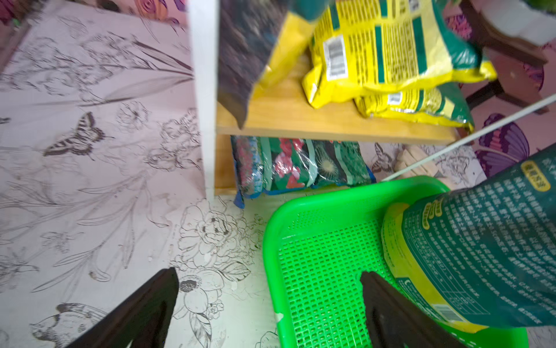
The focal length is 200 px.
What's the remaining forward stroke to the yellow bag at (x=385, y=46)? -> About 0.133 m.
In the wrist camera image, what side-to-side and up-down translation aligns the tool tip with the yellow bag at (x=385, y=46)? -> 0.101 m to the right, then 0.102 m up.
